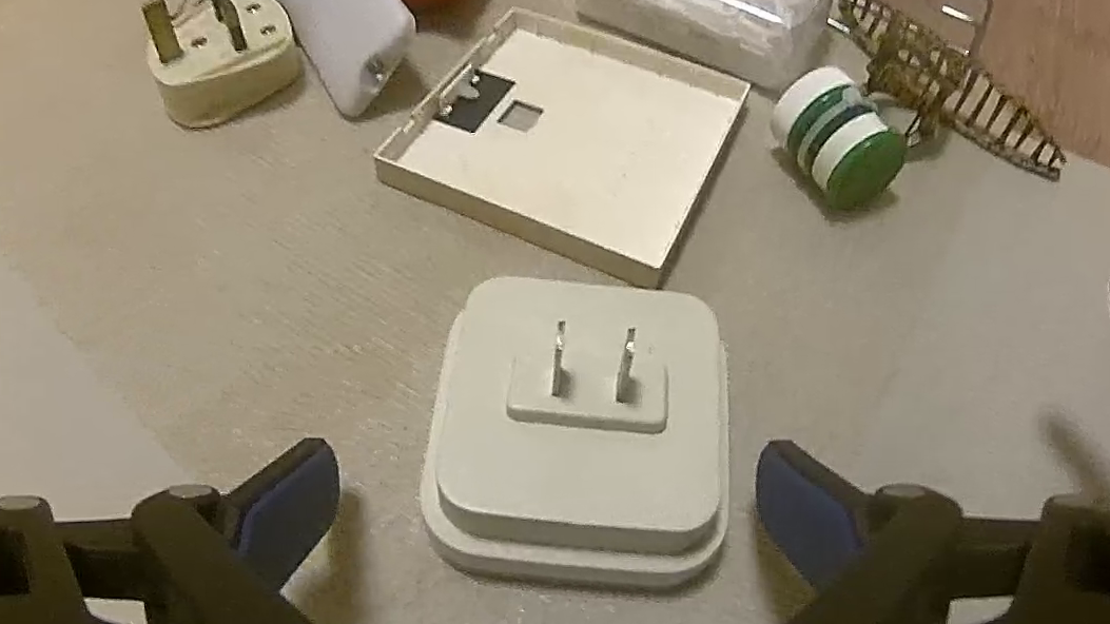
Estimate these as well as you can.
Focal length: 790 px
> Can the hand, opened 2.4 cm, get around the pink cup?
There isn't a pink cup in this view.
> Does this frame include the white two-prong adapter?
Yes.
